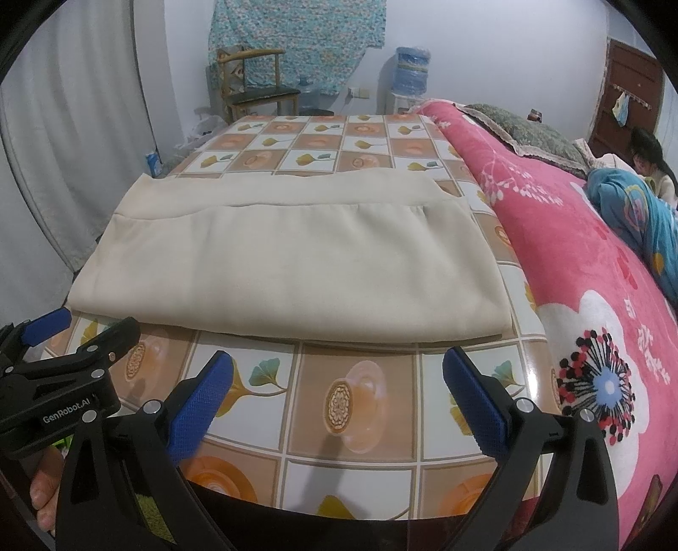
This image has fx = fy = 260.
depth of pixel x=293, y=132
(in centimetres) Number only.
53.2

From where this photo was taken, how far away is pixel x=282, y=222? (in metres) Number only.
0.241

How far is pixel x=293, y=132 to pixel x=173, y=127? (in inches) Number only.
58.1

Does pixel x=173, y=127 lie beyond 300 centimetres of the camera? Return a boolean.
false

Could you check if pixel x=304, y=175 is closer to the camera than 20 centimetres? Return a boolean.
false

